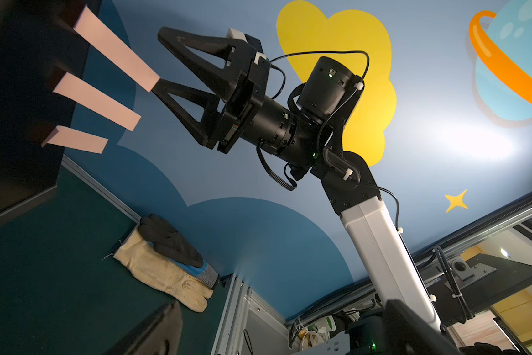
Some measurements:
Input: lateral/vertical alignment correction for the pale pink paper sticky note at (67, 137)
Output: left: 21.2 cm, up: 3.4 cm
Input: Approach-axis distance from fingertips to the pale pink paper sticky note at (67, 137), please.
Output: 14.1 cm
